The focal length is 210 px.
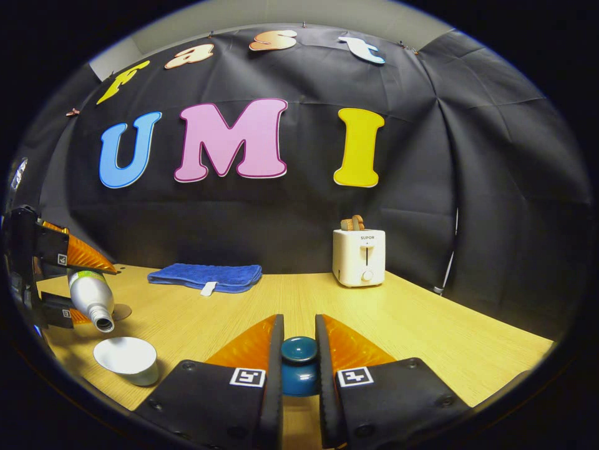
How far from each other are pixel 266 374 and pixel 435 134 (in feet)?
2.602

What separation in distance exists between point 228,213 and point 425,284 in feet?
2.323

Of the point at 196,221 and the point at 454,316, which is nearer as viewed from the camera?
the point at 454,316

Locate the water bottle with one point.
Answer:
(91, 299)

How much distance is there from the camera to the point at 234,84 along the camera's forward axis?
1.675ft

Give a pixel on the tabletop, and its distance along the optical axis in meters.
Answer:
(428, 330), 0.223 meters

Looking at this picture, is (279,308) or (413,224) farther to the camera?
(413,224)

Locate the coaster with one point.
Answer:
(119, 310)

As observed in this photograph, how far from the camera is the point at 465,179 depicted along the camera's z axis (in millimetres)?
437

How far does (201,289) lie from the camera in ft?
1.610

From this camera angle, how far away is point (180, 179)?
1.838 ft

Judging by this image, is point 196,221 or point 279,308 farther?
point 196,221

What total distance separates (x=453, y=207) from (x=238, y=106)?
0.784 m

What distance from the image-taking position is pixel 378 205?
0.648 m

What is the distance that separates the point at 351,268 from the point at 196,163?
58.6 cm

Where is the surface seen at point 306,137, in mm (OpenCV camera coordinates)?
(21, -315, 585)

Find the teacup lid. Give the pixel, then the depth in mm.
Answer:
(298, 359), 83 mm

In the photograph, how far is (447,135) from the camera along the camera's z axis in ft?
1.630

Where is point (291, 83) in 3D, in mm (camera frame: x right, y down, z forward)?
(-28, -557, 531)

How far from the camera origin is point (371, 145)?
58.1 centimetres

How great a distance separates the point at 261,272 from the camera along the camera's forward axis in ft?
2.168
